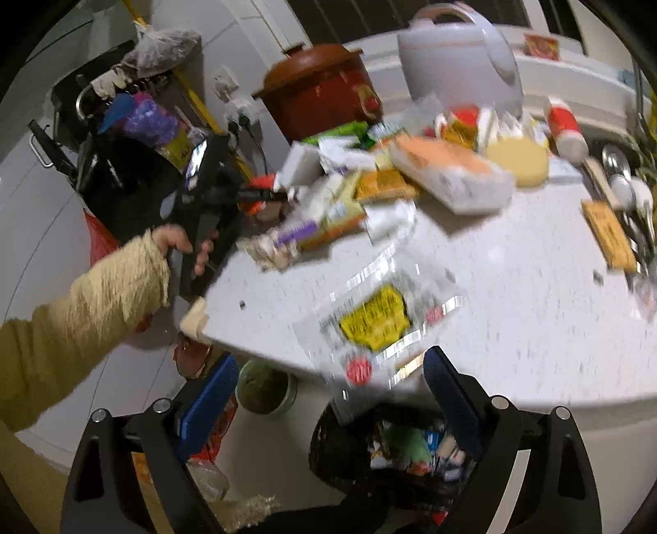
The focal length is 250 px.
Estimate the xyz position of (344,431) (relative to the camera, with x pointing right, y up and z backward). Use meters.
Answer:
(0.036, -0.397, -0.603)

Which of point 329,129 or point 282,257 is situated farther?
point 329,129

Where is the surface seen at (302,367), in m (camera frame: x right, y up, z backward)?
(-0.025, -0.071, -0.210)

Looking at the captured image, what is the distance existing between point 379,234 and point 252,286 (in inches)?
6.40

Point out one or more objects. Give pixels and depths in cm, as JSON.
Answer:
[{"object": "black trash bag", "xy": [393, 447], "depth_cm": 69.3}]

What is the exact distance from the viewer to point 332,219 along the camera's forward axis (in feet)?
0.83

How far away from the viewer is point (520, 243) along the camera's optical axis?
18.4cm

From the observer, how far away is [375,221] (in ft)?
0.86

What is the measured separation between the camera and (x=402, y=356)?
0.586 ft

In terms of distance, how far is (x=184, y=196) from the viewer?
239mm

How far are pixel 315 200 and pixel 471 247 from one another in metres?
0.16

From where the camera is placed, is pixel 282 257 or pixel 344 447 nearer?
pixel 282 257

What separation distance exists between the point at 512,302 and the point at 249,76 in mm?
764

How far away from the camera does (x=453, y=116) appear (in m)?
0.25

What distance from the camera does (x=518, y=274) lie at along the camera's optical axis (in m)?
0.17

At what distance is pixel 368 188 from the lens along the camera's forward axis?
263mm

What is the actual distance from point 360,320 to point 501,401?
0.15 meters

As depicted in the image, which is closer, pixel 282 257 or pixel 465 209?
pixel 465 209
